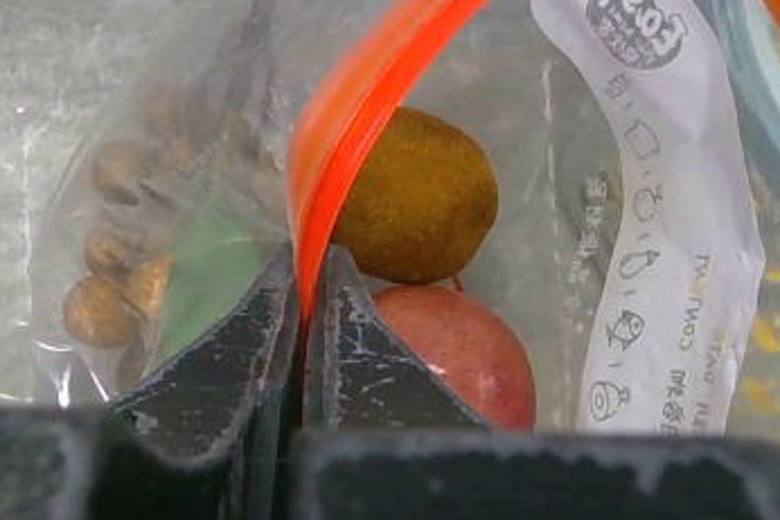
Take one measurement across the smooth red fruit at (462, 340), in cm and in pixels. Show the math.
True size ≈ 5.1 cm
Endpoints: (405, 287), (535, 408)
Apparent size = √((535 - 405)² + (408 - 287)²) = 178 px
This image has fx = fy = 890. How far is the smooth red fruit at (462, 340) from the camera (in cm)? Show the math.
Distance = focal length × true size / apparent size = 890 × 5.1 / 178 = 25.5 cm
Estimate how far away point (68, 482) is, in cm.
3.6
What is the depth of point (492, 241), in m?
0.38
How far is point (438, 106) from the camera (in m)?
0.39
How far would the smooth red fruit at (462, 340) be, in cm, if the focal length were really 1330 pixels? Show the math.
Distance = focal length × true size / apparent size = 1330 × 5.1 / 178 = 38.1 cm
